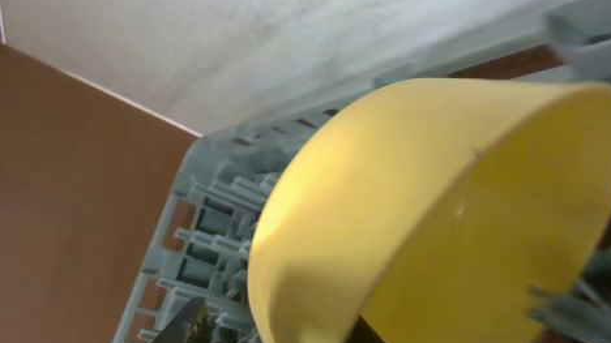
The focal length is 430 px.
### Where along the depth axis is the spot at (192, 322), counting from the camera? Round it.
about 8 centimeters

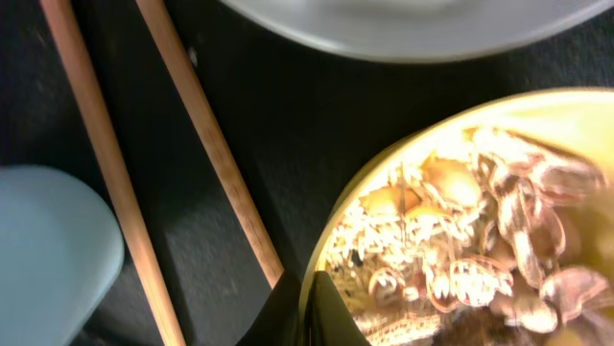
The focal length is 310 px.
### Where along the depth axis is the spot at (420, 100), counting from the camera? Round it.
about 11 centimeters

